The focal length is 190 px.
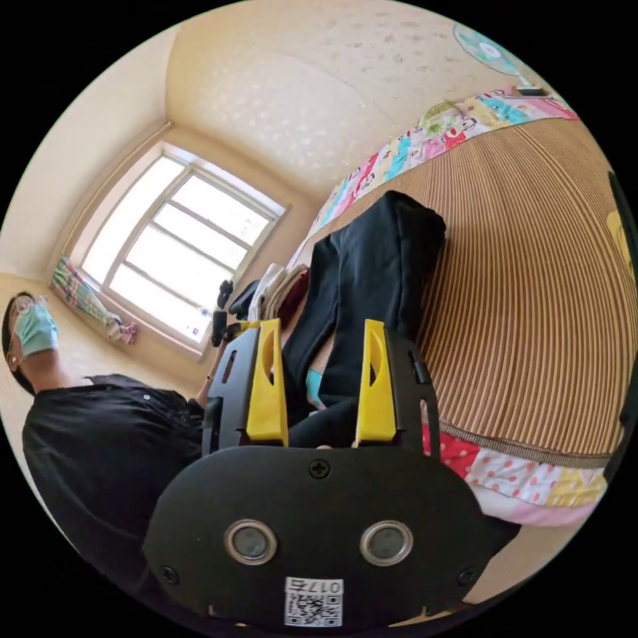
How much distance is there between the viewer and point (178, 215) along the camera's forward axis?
135.7 cm

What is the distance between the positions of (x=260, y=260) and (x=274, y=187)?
82.3 cm

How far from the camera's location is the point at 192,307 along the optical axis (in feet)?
4.895

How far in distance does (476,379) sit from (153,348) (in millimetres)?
1969

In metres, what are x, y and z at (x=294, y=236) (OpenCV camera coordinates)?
(-0.250, -0.870, 1.706)

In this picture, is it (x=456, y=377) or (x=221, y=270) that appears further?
(x=221, y=270)

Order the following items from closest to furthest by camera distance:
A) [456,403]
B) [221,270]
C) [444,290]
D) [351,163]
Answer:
[456,403] → [444,290] → [351,163] → [221,270]

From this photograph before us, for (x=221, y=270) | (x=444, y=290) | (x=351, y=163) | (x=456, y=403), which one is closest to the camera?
(x=456, y=403)

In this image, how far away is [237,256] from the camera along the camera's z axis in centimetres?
169.3

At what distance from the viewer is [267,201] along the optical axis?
1.634 m

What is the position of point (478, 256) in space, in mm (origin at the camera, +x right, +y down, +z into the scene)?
(232, -100, 201)

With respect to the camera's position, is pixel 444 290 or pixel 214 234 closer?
pixel 444 290

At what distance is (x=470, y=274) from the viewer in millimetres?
205

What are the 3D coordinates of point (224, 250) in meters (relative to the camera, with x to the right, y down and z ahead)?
(-0.942, -0.739, 1.630)

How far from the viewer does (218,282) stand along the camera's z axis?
1606 millimetres

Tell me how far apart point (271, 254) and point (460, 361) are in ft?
5.670

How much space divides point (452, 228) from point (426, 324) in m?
0.202

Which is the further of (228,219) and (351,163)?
(228,219)

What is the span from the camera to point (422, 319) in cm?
24.6

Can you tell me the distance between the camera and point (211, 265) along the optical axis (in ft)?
5.133

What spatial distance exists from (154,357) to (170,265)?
0.862m

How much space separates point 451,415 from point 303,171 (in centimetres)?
200.4

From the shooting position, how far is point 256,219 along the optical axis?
1.763 meters
